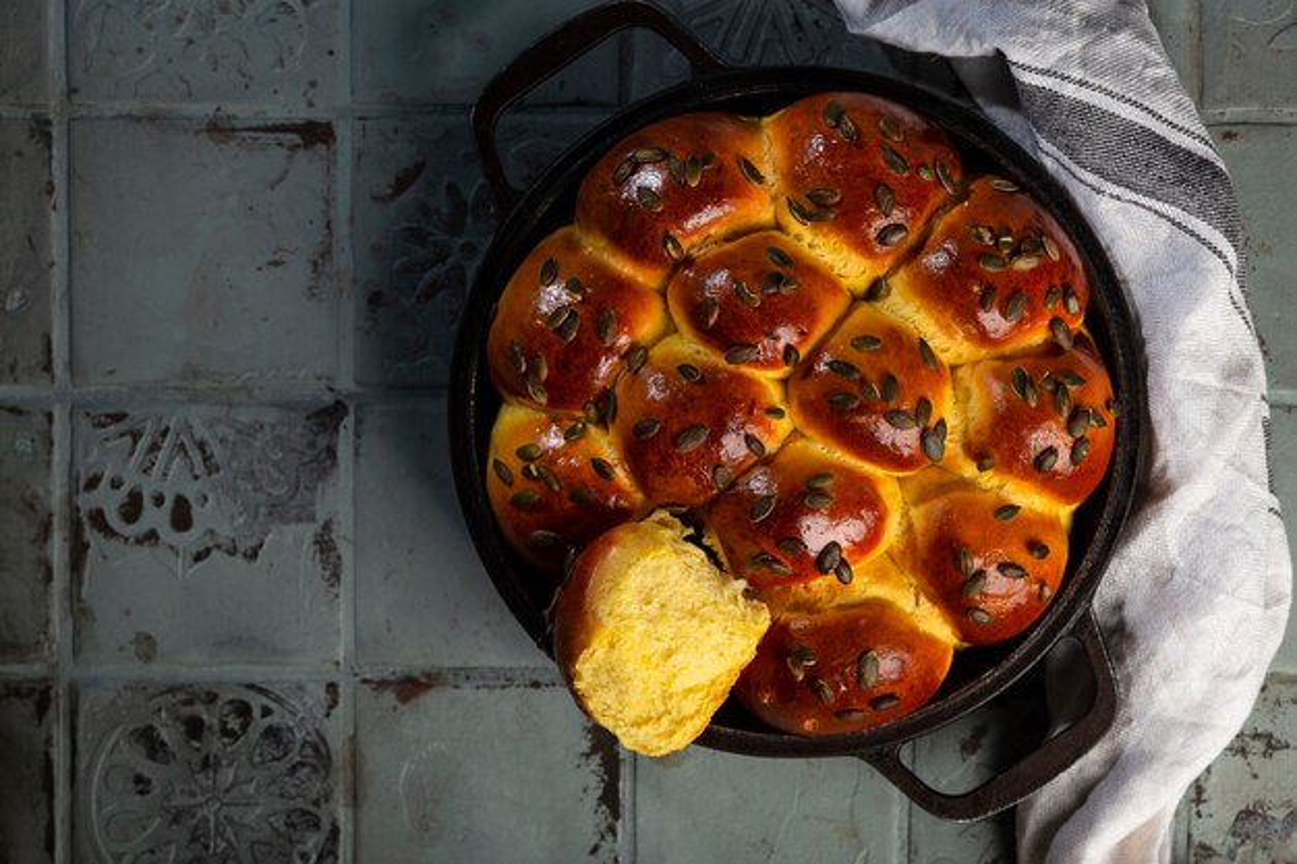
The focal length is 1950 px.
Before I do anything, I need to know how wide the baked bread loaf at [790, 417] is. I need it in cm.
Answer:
Approx. 25.5 centimetres.
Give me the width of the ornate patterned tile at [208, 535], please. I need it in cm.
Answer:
Approx. 11.6 centimetres.
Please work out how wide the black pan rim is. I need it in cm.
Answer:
Approx. 27.0 centimetres.
